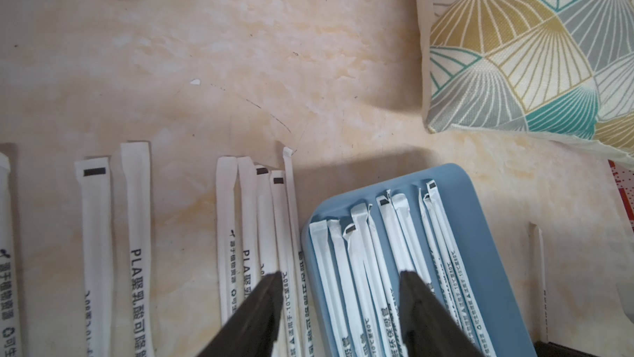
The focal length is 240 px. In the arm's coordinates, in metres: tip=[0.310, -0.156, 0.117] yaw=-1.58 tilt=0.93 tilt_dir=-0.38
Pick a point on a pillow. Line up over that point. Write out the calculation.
Pillow: pixel (546, 21)
Spot straight below the gripper: (281, 269)
Gap right in the picture ≈ 0.174 m
Gap up in the picture ≈ 0.179 m
Picture right, in the arm's axes = (cos(yaw), sin(yaw)) = (cos(-1.58), sin(-1.58)) = (-0.009, -1.000)
Picture up, in the arm's axes = (-sin(yaw), cos(yaw)) = (1.000, -0.009)
Move = gap right · picture right + gap up · picture up = 0.174 · (-0.009, -1.000) + 0.179 · (1.000, -0.009) = (0.177, -0.176) m
Goal = tip + move = (0.310, -0.156) + (0.177, -0.176) = (0.487, -0.332) m
Distance to move = √(0.177² + (-0.176)²) = 0.250 m
Already lined up (within 0.02 m)? 0.250 ≥ 0.02, so no
